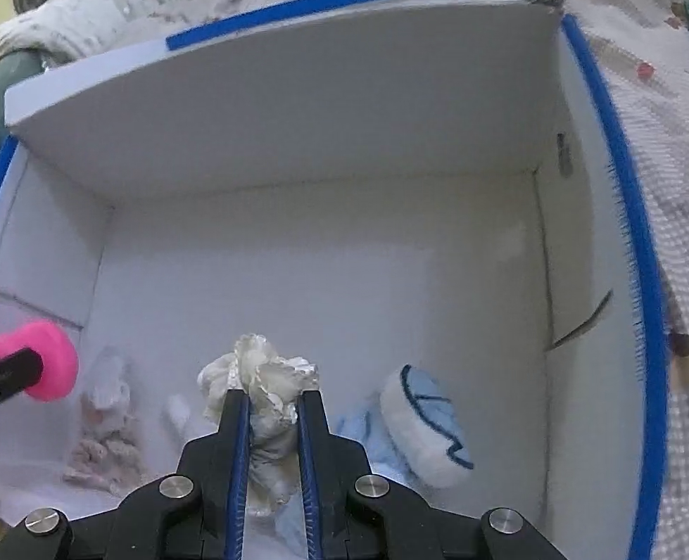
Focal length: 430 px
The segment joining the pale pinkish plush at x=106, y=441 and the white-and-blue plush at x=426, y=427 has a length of 20 centimeters.
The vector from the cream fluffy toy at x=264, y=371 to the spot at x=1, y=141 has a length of 56 centimeters.
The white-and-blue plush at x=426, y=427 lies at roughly 17 centimeters from the camera.
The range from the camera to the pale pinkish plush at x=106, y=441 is 23 centimeters.
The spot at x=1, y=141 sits 42 centimeters from the camera.
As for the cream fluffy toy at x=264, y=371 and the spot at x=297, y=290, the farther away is the spot at x=297, y=290.
